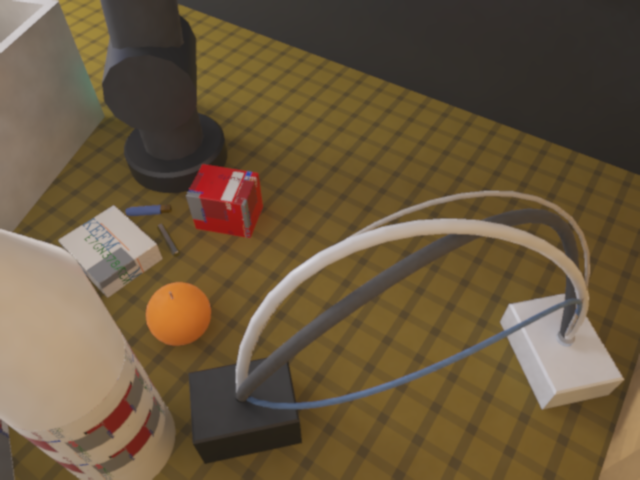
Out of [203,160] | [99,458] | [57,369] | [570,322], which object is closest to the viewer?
[57,369]

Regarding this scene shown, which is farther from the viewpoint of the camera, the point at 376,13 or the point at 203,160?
the point at 376,13

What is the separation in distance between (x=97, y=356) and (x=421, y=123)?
561 mm

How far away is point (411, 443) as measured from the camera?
18.74 inches

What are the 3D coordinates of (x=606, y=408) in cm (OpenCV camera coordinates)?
(26.5, 15.6, 49.4)

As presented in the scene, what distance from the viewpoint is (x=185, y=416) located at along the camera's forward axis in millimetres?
493

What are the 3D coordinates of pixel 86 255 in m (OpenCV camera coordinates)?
(-0.251, 0.017, 0.575)

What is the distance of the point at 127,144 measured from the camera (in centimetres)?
67.7

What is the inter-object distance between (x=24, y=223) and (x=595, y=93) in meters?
0.705

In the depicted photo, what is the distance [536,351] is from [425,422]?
0.396ft

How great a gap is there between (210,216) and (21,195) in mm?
235

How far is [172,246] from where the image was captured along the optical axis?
608 millimetres

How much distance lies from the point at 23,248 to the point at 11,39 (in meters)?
0.420

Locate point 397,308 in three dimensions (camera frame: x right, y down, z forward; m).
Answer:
(0.082, 0.072, 0.563)

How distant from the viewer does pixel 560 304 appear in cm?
39.8

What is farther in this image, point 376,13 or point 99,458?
point 376,13

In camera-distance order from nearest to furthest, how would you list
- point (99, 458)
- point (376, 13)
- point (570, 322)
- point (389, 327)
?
point (99, 458) → point (570, 322) → point (389, 327) → point (376, 13)

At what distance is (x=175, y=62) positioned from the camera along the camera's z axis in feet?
1.787

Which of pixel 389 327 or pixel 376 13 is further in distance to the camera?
pixel 376 13

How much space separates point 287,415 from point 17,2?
1.898ft

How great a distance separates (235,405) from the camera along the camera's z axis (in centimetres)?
44.1

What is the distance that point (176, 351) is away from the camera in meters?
0.535

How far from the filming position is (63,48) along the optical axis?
0.658 metres
